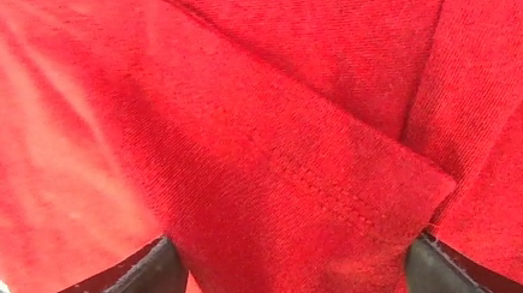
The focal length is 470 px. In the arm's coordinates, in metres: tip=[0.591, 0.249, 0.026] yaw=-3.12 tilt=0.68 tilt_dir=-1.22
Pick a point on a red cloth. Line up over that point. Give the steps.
Red cloth: at (286, 78)
Going straight down, the gripper lands at: (295, 240)
Error right in the picture ≈ -0.001 m
Error up in the picture ≈ 0.051 m
Picture right, in the arm's axes = (cos(yaw), sin(yaw)) = (cos(-3.12), sin(-3.12)) = (-1.000, -0.022)
Picture up, in the arm's axes = (-sin(yaw), cos(yaw)) = (0.022, -1.000)
Move = error right * picture right + error up * picture up = -0.001 * (-1.000, -0.022) + 0.051 * (0.022, -1.000) = (0.002, -0.051) m
New position = tip + move = (0.591, 0.249) + (0.002, -0.051) = (0.593, 0.198) m
Length of the move = sqrt(0.002^2 + (-0.051)^2) = 0.051 m
Lined up to begin with (within 0.02 m)? 0.051 >= 0.02, so no
